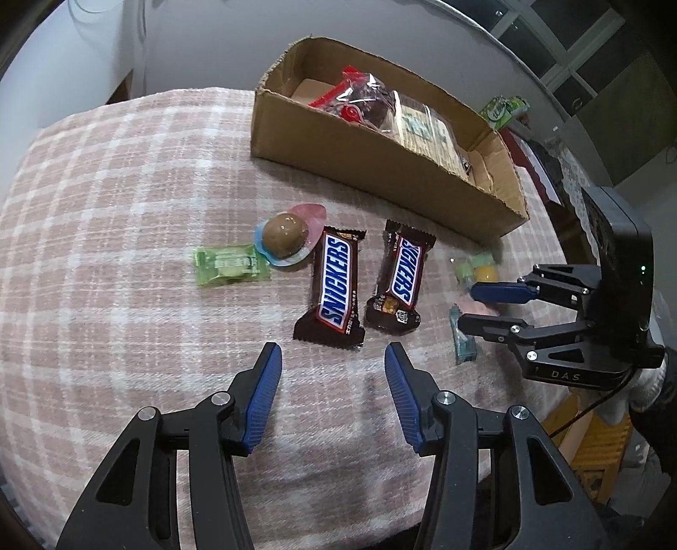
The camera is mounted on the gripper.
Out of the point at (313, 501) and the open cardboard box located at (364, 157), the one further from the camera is the open cardboard box located at (364, 157).
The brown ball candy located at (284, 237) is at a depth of 15 centimeters.
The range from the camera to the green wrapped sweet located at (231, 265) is 15 centimeters.
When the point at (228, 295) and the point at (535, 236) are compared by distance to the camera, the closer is the point at (228, 295).
